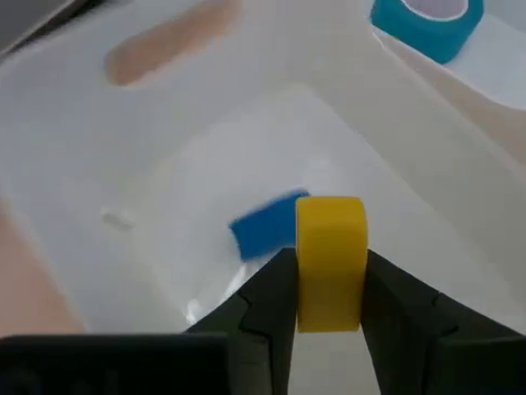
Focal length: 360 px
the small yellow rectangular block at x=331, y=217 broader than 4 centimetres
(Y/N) N.
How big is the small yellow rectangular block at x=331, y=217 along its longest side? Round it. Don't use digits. Four centimetres.
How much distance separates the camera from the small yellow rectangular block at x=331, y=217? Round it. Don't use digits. Nine centimetres.
